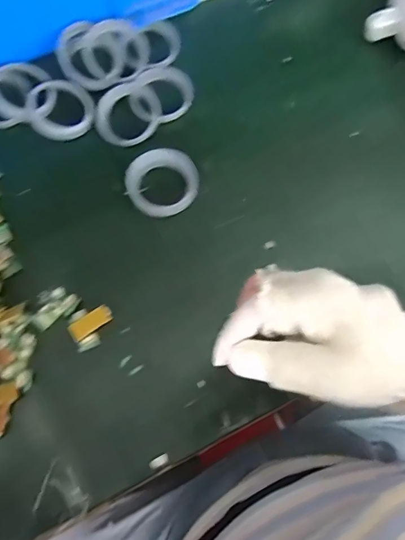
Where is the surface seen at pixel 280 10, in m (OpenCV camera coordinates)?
(0.085, -0.284, 0.457)

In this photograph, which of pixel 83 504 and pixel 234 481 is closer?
pixel 83 504

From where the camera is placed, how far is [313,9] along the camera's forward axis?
0.47m

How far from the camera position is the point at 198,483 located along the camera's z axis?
0.44 metres

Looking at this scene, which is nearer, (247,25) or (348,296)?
(348,296)

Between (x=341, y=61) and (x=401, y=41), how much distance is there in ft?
0.20

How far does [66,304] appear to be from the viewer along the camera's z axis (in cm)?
35.0

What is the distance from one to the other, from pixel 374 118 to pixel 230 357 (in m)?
0.32

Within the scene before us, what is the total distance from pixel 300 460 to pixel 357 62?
404mm

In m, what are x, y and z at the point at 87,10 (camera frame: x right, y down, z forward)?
(-0.123, -0.276, 0.444)

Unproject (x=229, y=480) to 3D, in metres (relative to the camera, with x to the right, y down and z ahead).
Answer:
(0.027, 0.215, 0.426)

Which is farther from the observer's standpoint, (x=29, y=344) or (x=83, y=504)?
(x=29, y=344)

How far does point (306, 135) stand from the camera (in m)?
0.45

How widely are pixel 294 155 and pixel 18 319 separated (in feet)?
1.04

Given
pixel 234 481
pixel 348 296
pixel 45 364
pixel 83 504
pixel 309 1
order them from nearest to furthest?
1. pixel 348 296
2. pixel 83 504
3. pixel 45 364
4. pixel 234 481
5. pixel 309 1

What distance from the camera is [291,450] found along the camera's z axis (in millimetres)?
430

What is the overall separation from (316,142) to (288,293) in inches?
10.17

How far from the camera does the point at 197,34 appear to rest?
1.470 feet

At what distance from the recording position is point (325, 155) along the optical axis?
1.465 feet

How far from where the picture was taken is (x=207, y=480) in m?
0.43

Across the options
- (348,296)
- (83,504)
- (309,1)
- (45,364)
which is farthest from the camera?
(309,1)

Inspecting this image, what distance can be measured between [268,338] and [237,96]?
0.30m

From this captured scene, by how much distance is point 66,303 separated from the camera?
0.35 m
